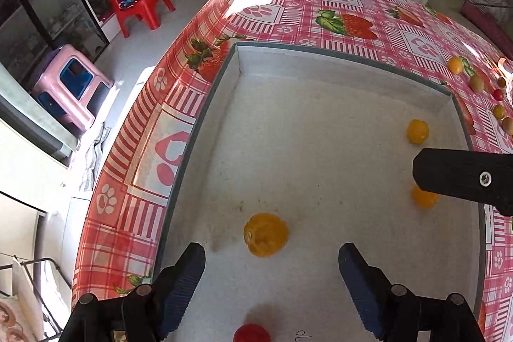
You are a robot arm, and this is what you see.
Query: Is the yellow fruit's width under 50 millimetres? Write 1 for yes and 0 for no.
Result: 1
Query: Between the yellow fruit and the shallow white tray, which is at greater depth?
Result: The shallow white tray
